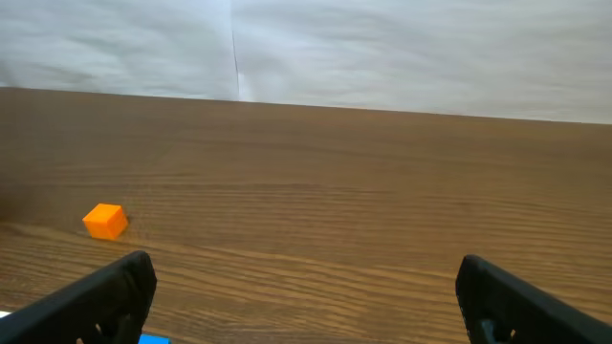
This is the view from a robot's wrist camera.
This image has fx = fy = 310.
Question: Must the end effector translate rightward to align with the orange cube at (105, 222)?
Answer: No

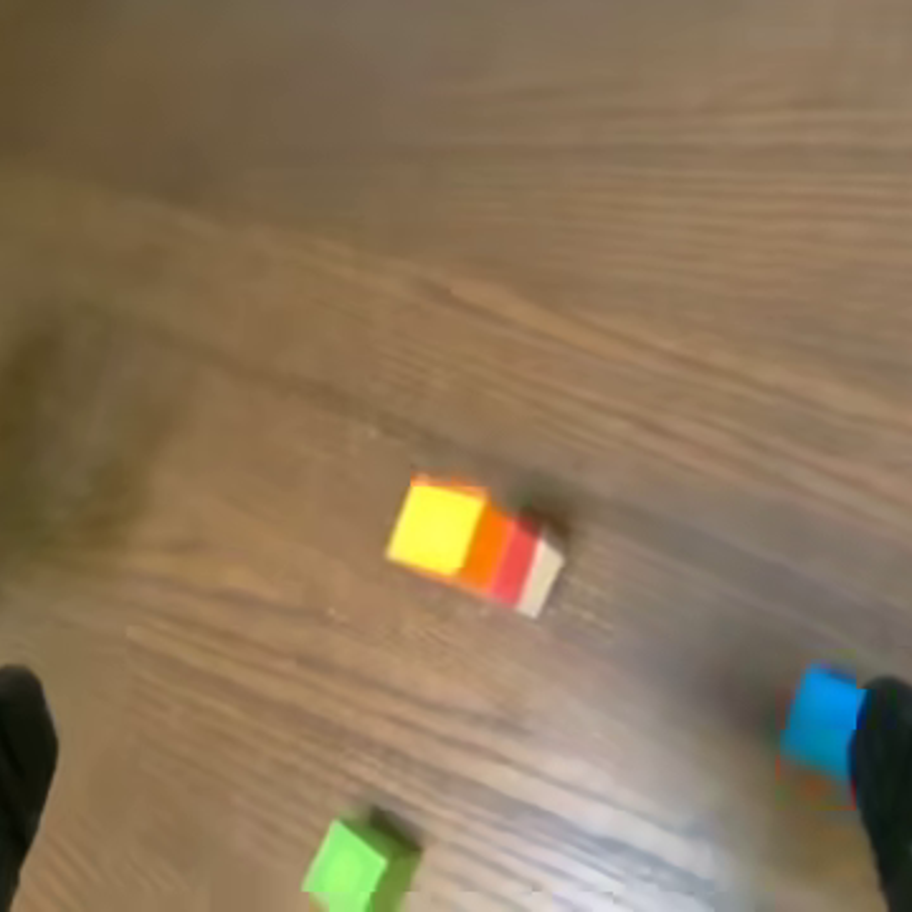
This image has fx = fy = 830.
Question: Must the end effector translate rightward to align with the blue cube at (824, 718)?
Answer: Yes

